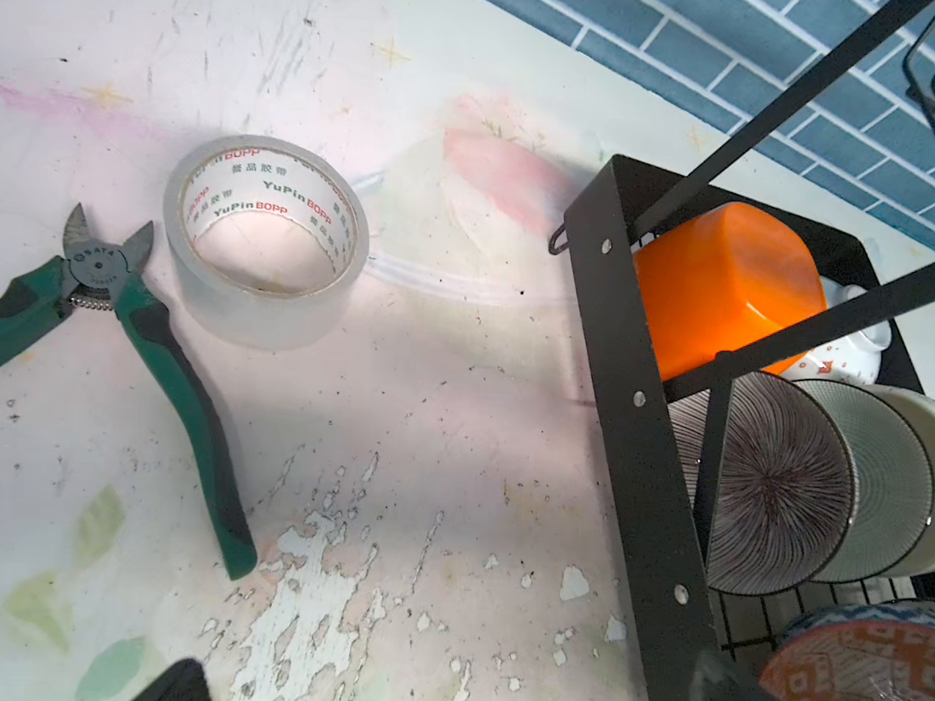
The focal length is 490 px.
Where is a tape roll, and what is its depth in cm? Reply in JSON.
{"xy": [270, 302], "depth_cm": 22.4}
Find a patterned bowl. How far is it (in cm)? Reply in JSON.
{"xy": [913, 697], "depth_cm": 24.2}
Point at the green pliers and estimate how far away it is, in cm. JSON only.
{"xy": [93, 278], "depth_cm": 22.7}
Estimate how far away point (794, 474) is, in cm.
28.3
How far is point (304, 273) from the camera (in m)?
0.29
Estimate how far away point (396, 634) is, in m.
0.24
